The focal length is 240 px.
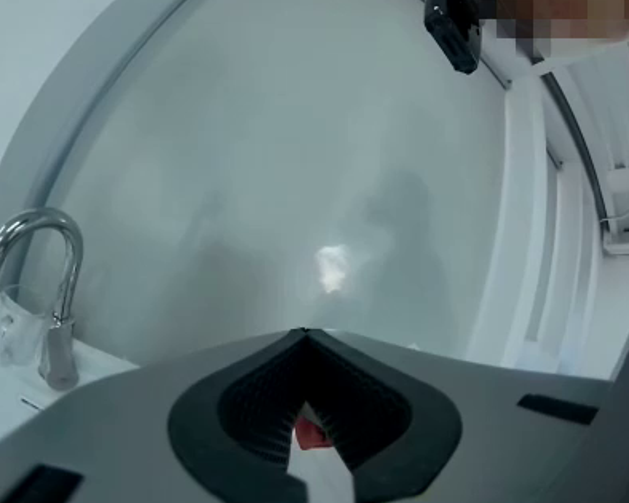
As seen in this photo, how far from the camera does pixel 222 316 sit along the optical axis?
1.781 ft

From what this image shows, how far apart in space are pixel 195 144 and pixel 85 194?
280 mm

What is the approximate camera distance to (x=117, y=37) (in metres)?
0.32

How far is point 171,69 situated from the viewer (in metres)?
0.44

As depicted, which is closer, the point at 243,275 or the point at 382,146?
the point at 243,275

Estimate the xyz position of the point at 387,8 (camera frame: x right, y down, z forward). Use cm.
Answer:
(33.4, -102.7, 71.0)

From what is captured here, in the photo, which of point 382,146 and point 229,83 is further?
point 382,146

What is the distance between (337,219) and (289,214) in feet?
0.45

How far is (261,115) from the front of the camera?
21.44 inches

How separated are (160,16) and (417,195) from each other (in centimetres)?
97.3

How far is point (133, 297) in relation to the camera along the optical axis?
0.46 m

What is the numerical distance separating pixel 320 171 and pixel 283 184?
0.369 feet

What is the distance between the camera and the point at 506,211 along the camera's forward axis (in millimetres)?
1048

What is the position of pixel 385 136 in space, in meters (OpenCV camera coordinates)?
(0.235, -0.368, 0.711)

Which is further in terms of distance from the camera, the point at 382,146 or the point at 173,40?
the point at 382,146

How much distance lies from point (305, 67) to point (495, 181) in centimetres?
106.3

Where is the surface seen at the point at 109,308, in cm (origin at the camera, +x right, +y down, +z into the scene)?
(-45.0, 14.2, 43.4)

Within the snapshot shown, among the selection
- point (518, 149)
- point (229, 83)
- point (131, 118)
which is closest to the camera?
point (131, 118)

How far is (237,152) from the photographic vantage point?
1.735 ft

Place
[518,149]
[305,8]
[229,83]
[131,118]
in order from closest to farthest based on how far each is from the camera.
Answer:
[131,118] → [229,83] → [305,8] → [518,149]

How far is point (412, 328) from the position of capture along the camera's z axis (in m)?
0.81

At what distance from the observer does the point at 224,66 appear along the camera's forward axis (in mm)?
492

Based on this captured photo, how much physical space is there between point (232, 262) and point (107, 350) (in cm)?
36.4
